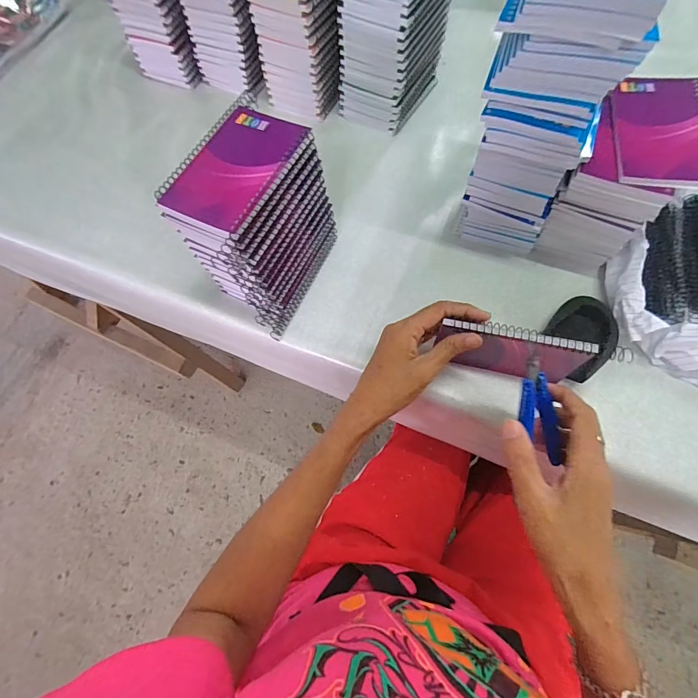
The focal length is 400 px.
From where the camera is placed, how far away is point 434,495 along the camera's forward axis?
542 millimetres

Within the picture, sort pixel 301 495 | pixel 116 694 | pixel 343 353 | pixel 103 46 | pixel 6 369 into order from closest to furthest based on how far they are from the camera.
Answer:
1. pixel 116 694
2. pixel 301 495
3. pixel 343 353
4. pixel 103 46
5. pixel 6 369

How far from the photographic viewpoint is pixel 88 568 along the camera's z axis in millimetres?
1027

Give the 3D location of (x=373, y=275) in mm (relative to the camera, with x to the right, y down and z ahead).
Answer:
(29, -87, 466)

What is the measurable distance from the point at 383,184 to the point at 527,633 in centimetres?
54.8

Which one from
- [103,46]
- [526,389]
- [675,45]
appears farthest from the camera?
[103,46]

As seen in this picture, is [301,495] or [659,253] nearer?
[301,495]

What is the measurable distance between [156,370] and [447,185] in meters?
1.062

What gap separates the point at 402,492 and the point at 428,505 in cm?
3.9

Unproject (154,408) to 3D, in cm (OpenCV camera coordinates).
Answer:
(-59.0, 17.9, 119.9)

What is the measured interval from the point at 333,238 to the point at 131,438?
1006mm

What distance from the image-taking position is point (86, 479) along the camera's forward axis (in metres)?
1.115

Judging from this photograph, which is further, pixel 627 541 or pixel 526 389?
pixel 627 541

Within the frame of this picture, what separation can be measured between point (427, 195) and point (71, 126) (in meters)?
0.538

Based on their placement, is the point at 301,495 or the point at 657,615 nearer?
the point at 301,495

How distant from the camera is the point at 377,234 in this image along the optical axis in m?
0.488

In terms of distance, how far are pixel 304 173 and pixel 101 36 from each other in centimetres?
57.7

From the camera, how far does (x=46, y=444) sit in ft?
3.724

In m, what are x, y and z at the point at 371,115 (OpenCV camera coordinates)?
(0.031, -0.319, 0.541)

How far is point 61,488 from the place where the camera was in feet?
3.611

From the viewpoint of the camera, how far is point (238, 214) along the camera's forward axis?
0.323 metres

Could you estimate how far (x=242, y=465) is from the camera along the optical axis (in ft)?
3.735

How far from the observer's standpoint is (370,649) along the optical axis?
0.774 ft
